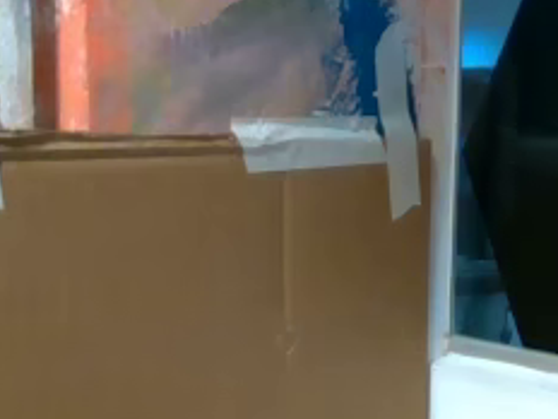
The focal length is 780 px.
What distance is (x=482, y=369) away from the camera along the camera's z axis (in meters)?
0.84

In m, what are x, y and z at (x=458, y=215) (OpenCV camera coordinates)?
(0.207, 0.007, 0.883)

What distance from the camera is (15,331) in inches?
21.43

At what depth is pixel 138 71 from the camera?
602 millimetres

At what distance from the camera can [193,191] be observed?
0.64m

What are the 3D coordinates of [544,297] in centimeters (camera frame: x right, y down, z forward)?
(28.8, 9.5, 81.2)

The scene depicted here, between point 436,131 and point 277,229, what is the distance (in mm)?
254

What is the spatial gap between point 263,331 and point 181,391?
3.68 inches

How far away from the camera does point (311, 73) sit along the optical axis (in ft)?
2.36

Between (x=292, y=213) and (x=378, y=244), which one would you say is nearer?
(x=292, y=213)

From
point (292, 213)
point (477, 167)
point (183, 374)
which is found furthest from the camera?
point (477, 167)

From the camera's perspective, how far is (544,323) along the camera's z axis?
2.669 feet

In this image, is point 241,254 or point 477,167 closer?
point 241,254

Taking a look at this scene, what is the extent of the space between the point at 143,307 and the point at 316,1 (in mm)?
315

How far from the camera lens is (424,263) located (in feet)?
2.80

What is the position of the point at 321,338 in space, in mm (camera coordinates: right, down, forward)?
(42, 123, 745)

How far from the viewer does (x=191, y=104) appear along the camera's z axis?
63.4 cm

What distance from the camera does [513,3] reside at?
0.82 metres

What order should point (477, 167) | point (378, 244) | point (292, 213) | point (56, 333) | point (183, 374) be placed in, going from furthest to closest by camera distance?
point (477, 167), point (378, 244), point (292, 213), point (183, 374), point (56, 333)

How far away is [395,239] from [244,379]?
23.1cm

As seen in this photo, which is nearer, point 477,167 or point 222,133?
point 222,133

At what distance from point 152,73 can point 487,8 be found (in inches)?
16.51

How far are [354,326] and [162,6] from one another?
1.159 feet
